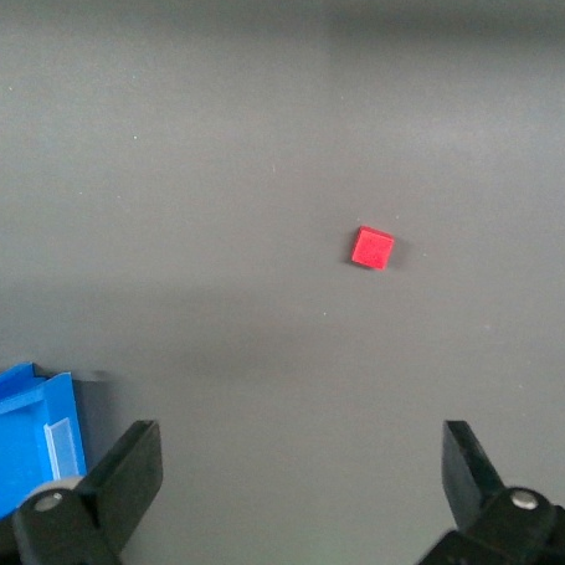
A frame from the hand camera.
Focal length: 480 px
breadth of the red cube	4.0 centimetres
